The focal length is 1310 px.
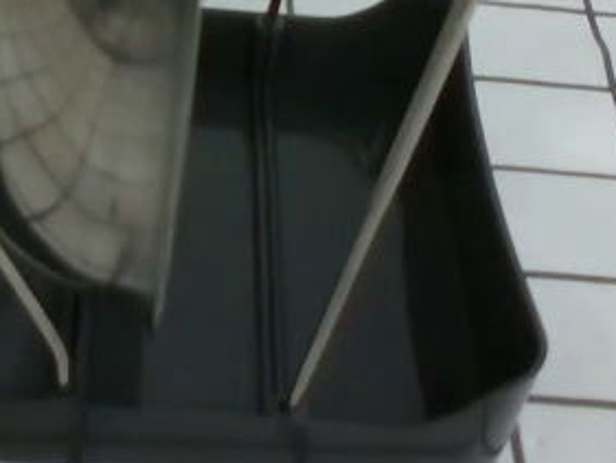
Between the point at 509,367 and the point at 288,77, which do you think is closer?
the point at 509,367

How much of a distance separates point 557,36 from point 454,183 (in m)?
0.12

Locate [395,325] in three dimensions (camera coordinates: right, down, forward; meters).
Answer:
(0.025, 0.027, 0.394)

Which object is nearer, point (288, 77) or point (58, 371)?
point (58, 371)

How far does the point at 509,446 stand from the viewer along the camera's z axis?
0.38 m

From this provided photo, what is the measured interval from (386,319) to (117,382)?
0.08 metres

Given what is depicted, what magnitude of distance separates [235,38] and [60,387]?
14.3 centimetres

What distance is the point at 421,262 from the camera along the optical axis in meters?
0.41

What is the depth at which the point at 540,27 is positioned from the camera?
50.8 cm

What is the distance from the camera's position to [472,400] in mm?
372

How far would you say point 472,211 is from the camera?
15.74 inches

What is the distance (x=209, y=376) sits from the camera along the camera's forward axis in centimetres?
37.2

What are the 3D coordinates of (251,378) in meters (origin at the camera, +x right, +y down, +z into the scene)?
(-0.016, 0.041, 0.374)

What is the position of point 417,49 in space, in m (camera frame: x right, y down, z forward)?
(0.037, -0.062, 0.452)

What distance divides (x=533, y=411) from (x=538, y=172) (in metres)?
0.10

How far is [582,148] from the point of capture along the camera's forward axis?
46.5 centimetres

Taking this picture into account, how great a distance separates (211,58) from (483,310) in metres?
0.13

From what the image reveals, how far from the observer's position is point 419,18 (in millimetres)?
448

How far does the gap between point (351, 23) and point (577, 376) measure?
13.7 cm

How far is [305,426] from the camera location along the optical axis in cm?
33.4
